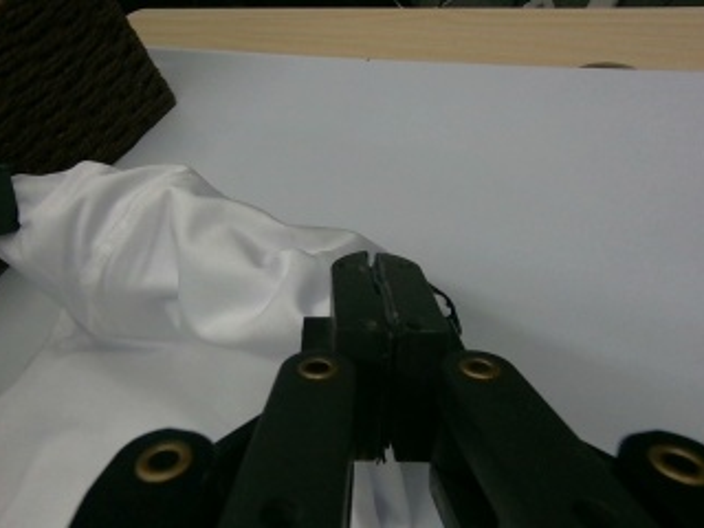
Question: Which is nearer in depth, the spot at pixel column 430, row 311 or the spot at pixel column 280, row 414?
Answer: spot at pixel column 280, row 414

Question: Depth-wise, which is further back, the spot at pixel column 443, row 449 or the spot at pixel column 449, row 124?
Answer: spot at pixel column 449, row 124

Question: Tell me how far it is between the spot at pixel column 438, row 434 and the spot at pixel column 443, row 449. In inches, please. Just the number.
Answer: 0.1

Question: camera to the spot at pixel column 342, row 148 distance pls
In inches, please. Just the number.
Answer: 11.4

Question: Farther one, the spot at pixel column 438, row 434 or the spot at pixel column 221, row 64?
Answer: spot at pixel column 221, row 64

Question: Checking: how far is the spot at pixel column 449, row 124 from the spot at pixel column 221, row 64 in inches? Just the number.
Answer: 8.6

